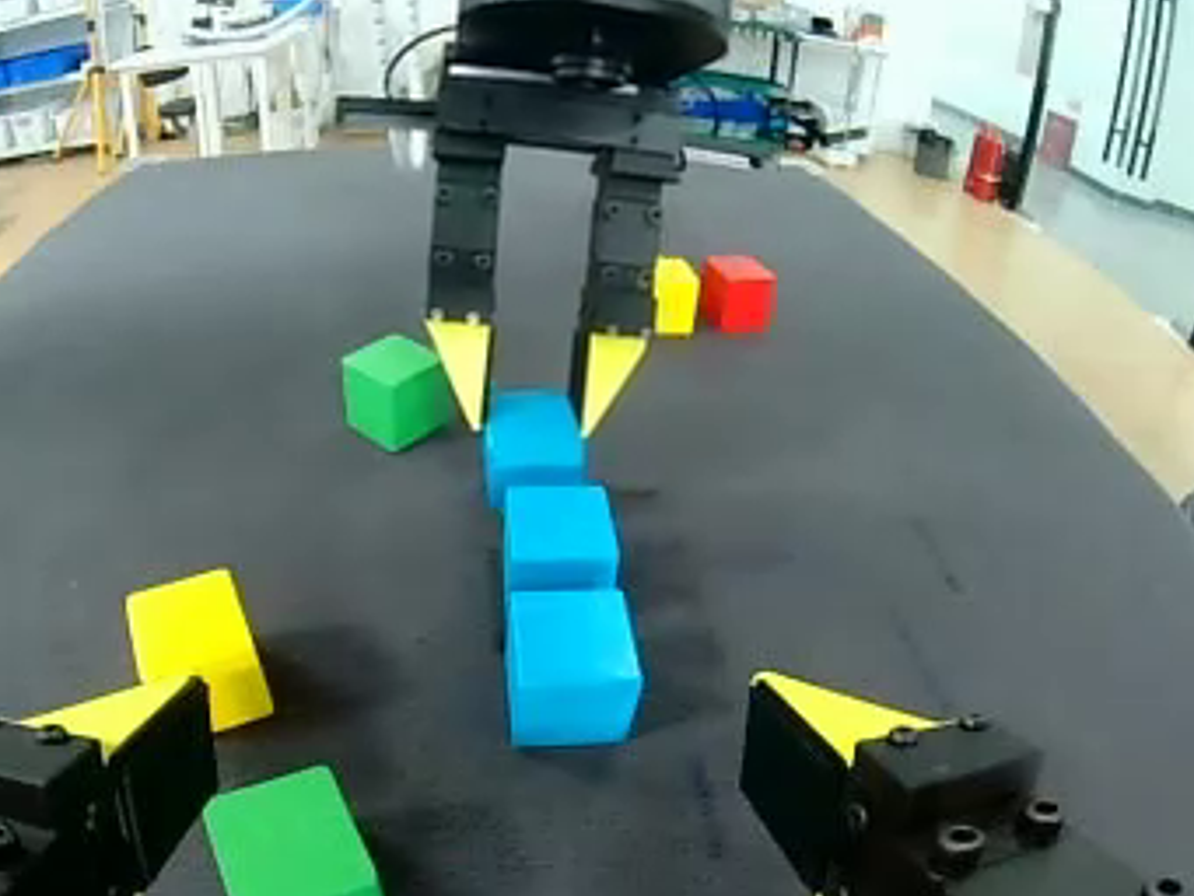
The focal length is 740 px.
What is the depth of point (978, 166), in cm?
364.4
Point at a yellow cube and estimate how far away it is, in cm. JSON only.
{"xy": [183, 624], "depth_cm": 16.8}
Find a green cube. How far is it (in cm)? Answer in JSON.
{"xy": [299, 880], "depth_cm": 11.9}
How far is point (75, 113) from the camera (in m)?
3.614
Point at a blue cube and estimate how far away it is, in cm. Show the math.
Location: (572, 659)
Edge pixels: (509, 666), (639, 666)
Span in the image = 639 - 509 = 130 px
Real span ≈ 3.1 cm
Depth = focal length * real span / span in the image = 740 * 3.1 / 130 = 17.6 cm
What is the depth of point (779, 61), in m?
3.848
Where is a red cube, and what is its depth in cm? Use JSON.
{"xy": [737, 285], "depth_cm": 36.0}
